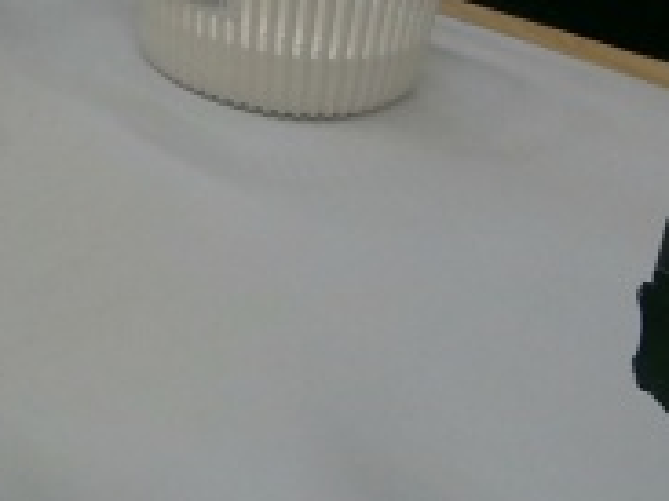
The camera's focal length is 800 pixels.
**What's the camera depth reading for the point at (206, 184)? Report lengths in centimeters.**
Around 30.7 centimetres

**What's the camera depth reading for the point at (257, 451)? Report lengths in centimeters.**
Around 20.7 centimetres

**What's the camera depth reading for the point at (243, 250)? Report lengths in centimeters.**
Around 27.6 centimetres

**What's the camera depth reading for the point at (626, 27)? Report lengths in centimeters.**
Around 176.7 centimetres

